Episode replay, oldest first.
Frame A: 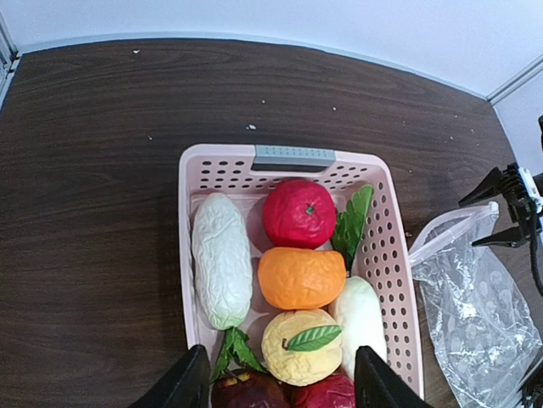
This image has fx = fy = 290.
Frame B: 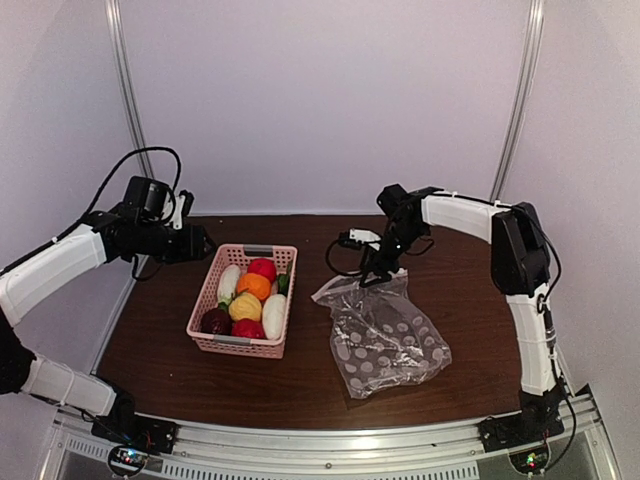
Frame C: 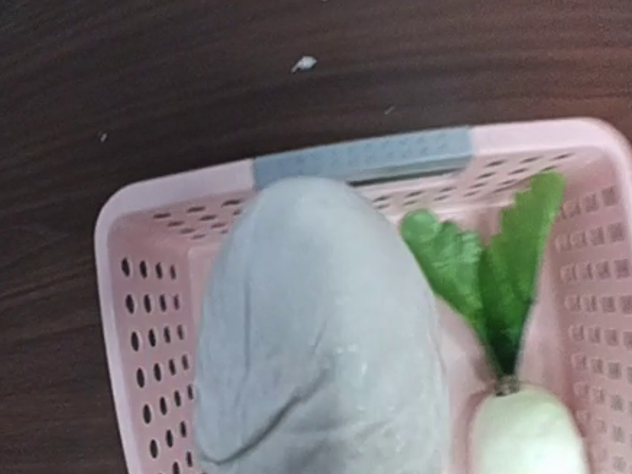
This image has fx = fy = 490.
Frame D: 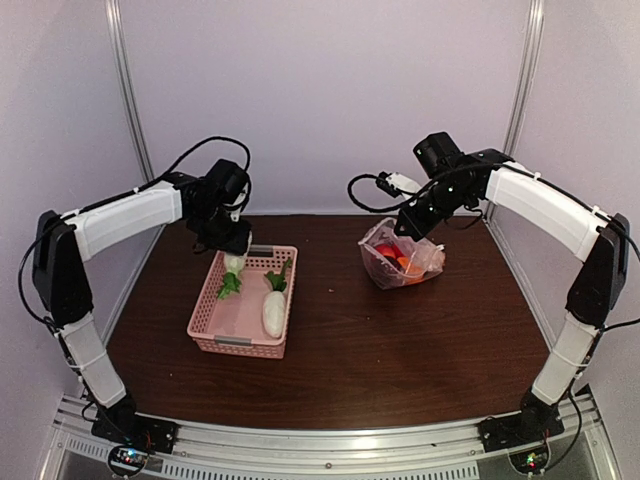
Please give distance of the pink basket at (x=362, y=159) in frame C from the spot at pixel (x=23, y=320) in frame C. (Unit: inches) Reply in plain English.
The vector from the pink basket at (x=362, y=159) in frame C to the spot at pixel (x=23, y=320) in frame C has a length of 9.0 in.
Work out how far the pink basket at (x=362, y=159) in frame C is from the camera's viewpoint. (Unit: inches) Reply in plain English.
The pink basket at (x=362, y=159) in frame C is at a depth of 6.7 in.
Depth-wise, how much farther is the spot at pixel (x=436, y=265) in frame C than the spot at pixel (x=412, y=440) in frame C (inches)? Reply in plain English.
Depth-wise, the spot at pixel (x=436, y=265) in frame C exceeds the spot at pixel (x=412, y=440) in frame C by 6.3 in.
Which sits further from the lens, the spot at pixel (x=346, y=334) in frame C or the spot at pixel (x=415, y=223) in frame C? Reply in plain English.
Of the spot at pixel (x=415, y=223) in frame C and the spot at pixel (x=346, y=334) in frame C, the one farther from the camera is the spot at pixel (x=415, y=223) in frame C.
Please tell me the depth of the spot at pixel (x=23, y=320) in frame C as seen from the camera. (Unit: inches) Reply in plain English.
The estimated depth of the spot at pixel (x=23, y=320) in frame C from the camera is 10.2 in.
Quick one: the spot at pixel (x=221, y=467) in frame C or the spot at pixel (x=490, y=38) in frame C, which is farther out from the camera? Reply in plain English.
From the camera's viewpoint, the farther of the spot at pixel (x=490, y=38) in frame C and the spot at pixel (x=221, y=467) in frame C is the spot at pixel (x=490, y=38) in frame C.
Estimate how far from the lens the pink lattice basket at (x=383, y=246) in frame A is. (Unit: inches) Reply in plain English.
Looking through the camera, the pink lattice basket at (x=383, y=246) in frame A is about 11.3 in away.
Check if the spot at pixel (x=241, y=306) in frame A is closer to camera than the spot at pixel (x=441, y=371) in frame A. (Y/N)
Y
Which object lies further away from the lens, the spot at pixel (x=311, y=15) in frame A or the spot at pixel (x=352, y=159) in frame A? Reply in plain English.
Comparing the spot at pixel (x=311, y=15) in frame A with the spot at pixel (x=352, y=159) in frame A, the object at greater depth is the spot at pixel (x=311, y=15) in frame A.
